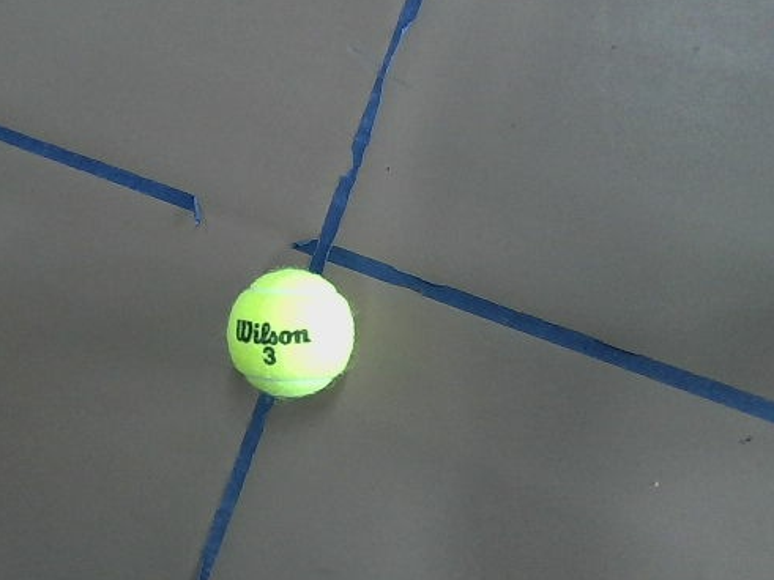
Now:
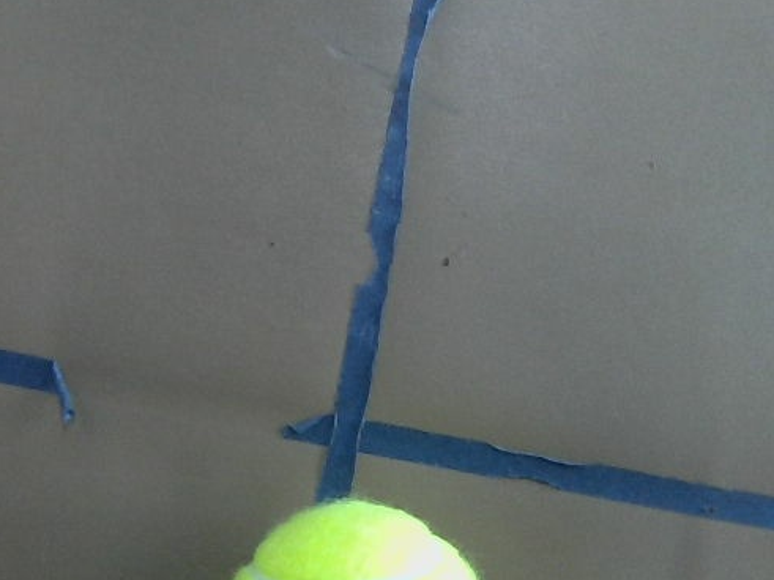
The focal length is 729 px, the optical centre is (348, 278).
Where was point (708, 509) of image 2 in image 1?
[505, 320]
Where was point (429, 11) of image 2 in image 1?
[403, 29]
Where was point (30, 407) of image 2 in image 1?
[181, 216]
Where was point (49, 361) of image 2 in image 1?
[193, 196]
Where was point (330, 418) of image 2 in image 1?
[315, 241]
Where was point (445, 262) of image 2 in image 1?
[388, 169]
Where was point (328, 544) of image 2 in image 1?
[278, 277]
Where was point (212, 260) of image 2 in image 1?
[272, 155]
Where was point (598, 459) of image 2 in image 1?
[449, 283]
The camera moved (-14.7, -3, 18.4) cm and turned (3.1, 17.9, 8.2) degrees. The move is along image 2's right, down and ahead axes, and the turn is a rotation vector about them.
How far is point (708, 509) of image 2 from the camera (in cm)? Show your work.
Same point in image 1: (505, 320)
Lens distortion: small
Corrected for the turn = (505, 320) rotated by (-3.1, -17.9, -8.2) degrees = (283, 352)
Disparity in x = 283 - 708 = -425 px
Pixels from centre = 283 - 348 = -65 px
Depth = (focal length * move right - pixels from centre * move ahead) / disparity = (729 * (-14.7) - (-65) * 18.4) / (-425) = (-10716.3 - (-1196)) / (-425) = -9520.3 / (-425) = 22.4 cm
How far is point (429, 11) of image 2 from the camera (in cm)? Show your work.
Same point in image 1: (403, 29)
Lens distortion: small
Corrected for the turn = (403, 29) rotated by (-3.1, -17.9, -8.2) degrees = (139, 76)
Disparity in x = 139 - 429 = -290 px
Pixels from centre = 139 - 348 = -209 px
Depth = (focal length * move right - pixels from centre * move ahead) / disparity = (729 * (-14.7) - (-209) * 18.4) / (-290) = (-10716.3 - (-3845.6)) / (-290) = -6870.7 / (-290) = 23.7 cm
